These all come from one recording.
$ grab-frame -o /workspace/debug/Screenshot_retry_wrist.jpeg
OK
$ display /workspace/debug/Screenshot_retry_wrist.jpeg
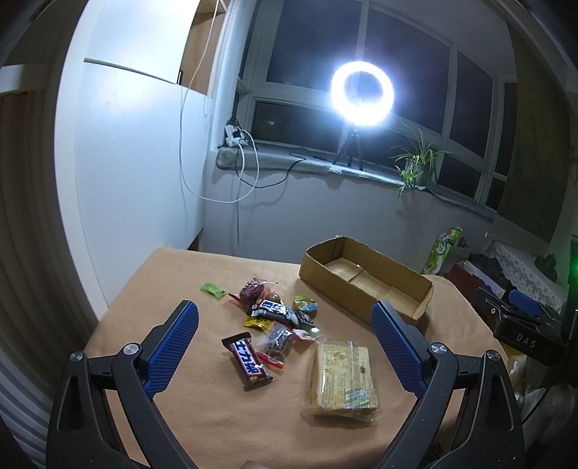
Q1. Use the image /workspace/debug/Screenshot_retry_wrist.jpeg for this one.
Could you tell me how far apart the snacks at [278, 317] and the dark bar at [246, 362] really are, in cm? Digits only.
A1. 10.2

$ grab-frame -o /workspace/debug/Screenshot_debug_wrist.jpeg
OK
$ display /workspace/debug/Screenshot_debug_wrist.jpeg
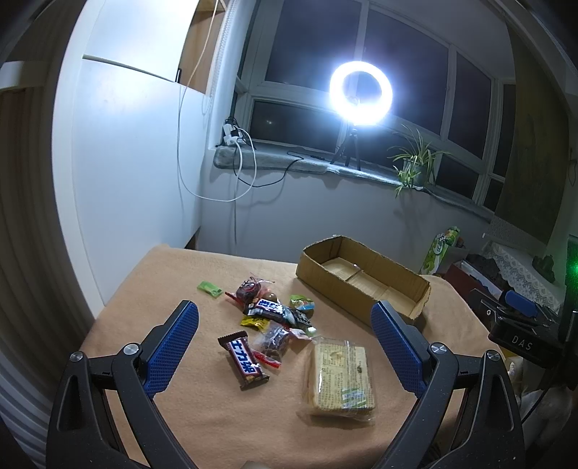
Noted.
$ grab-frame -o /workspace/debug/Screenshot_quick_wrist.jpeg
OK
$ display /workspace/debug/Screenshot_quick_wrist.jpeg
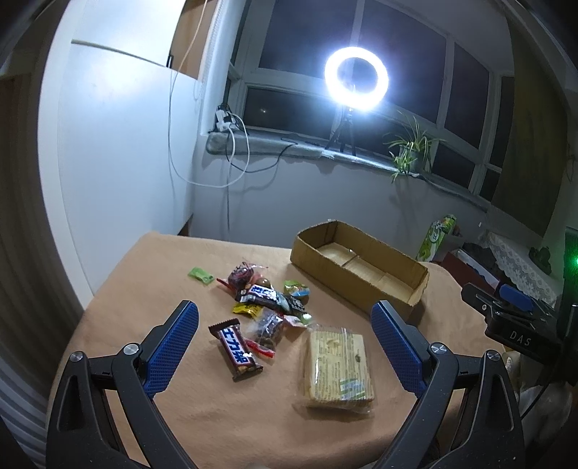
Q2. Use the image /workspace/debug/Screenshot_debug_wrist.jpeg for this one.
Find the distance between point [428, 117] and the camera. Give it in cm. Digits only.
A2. 132.5

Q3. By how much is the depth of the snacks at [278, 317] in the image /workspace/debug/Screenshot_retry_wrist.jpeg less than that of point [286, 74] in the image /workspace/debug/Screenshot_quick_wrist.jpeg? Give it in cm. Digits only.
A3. 84.9

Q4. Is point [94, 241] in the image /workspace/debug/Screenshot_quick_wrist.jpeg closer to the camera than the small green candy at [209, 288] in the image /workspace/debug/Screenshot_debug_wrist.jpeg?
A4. Yes.

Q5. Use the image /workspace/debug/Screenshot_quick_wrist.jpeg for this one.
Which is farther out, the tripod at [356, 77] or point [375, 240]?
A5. tripod at [356, 77]

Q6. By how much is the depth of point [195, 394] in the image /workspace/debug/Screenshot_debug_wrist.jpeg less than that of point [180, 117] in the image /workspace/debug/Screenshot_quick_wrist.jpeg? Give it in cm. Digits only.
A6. 31.3

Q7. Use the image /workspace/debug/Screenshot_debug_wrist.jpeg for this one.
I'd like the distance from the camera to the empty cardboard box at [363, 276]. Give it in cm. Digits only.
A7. 49.9

